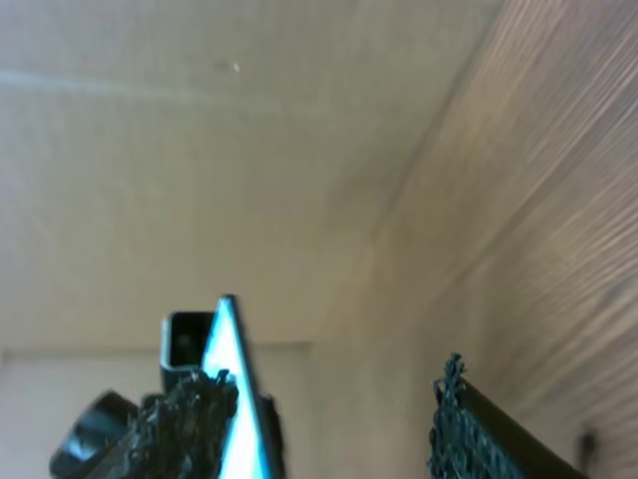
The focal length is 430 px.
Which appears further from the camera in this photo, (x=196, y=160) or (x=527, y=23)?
(x=196, y=160)

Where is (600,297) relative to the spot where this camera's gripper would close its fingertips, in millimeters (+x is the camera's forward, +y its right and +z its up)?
(180, 182, -4)

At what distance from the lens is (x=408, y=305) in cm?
54.4

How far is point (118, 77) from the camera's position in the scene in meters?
0.391

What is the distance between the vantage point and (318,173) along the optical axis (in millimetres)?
529

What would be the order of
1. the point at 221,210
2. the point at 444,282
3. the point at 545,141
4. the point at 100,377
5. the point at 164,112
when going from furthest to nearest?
1. the point at 100,377
2. the point at 221,210
3. the point at 444,282
4. the point at 164,112
5. the point at 545,141

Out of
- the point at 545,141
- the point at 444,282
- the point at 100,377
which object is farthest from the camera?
the point at 100,377

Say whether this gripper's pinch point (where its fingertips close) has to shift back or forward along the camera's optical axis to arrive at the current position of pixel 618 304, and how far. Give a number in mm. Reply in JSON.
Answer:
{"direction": "forward", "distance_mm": 167}

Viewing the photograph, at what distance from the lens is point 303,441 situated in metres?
0.975

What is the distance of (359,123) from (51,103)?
0.299m

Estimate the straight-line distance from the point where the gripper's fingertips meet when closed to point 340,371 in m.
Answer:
0.757

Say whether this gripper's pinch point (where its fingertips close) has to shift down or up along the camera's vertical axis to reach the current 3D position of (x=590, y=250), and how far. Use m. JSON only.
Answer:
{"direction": "up", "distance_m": 0.027}

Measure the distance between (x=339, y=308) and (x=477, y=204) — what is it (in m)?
0.467

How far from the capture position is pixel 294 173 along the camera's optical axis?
20.65 inches

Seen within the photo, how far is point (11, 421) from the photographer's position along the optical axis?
2.727 feet

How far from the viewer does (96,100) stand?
409mm

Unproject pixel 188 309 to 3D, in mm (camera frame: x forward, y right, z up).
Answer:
(798, -238, -128)

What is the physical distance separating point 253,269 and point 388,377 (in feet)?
0.884

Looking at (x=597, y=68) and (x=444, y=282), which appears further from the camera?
(x=444, y=282)

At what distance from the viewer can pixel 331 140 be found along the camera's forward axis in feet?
1.596

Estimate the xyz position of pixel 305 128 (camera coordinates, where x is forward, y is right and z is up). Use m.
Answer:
(0.467, -0.014, 0.120)

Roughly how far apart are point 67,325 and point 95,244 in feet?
0.960

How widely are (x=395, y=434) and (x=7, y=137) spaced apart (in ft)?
1.863

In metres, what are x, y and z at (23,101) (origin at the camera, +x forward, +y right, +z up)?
(0.401, -0.270, 0.126)

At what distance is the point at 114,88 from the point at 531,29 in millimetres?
363

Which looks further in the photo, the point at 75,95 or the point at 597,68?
the point at 75,95

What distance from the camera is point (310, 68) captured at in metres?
0.406
